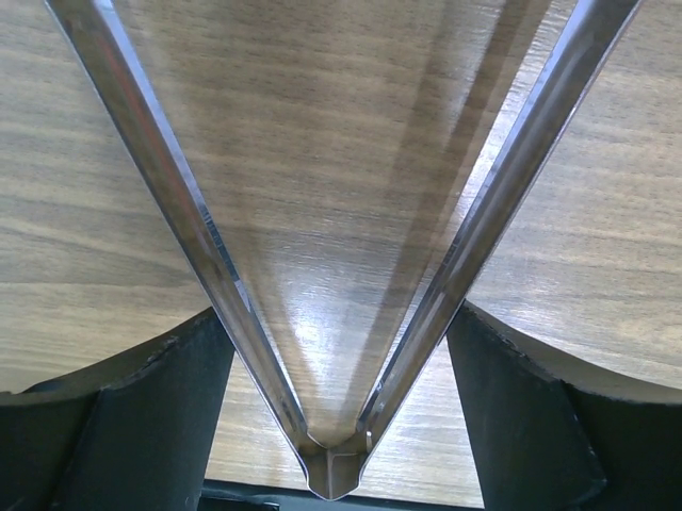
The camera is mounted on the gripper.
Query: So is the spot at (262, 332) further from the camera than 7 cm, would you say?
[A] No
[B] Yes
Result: B
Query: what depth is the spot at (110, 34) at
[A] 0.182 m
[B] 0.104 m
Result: B
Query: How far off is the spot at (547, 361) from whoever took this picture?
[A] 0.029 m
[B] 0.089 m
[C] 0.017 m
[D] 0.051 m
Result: B
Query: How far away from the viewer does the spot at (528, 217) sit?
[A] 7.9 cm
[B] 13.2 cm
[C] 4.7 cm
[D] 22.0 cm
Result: B
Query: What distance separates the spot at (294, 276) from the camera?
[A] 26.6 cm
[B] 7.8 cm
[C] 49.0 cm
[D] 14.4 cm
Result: D
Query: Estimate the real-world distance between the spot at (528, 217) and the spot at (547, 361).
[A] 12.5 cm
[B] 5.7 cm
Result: B
